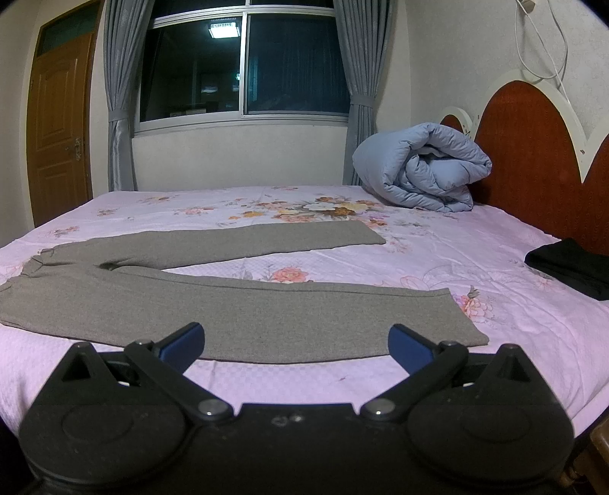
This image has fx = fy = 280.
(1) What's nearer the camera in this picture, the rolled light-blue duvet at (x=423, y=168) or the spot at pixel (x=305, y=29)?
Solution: the rolled light-blue duvet at (x=423, y=168)
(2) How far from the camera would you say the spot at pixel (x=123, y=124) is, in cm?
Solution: 152 cm
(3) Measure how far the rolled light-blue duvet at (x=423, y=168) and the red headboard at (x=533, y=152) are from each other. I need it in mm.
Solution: 455 mm
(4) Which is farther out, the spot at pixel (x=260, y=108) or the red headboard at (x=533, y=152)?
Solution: the spot at pixel (x=260, y=108)
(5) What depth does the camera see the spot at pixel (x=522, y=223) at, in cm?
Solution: 79 cm
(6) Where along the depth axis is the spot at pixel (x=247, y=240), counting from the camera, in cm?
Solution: 63 cm
